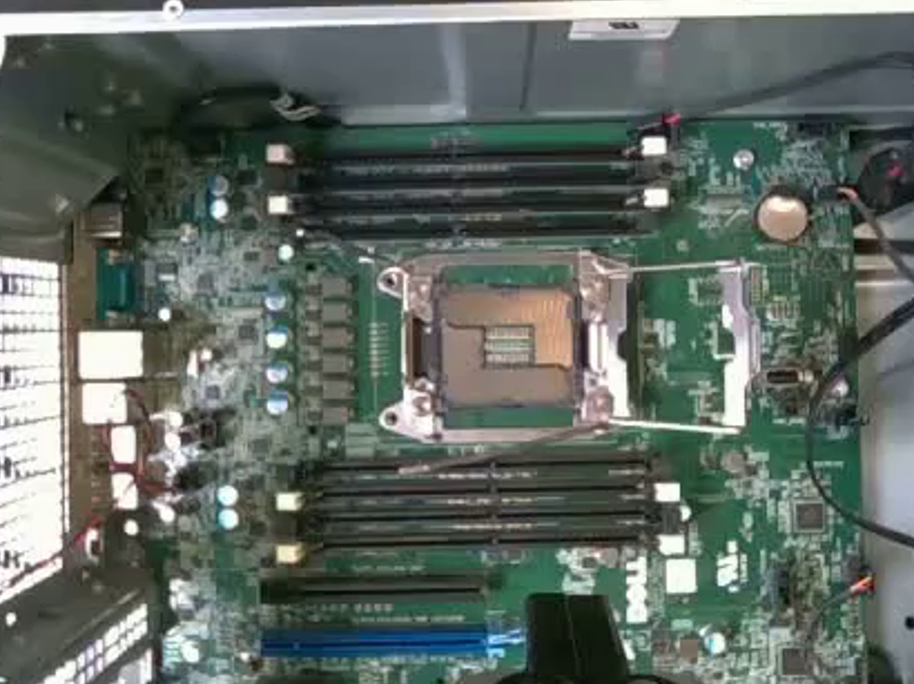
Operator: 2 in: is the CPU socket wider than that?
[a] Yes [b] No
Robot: a
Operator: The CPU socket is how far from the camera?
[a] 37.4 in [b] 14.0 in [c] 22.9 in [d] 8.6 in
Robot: b
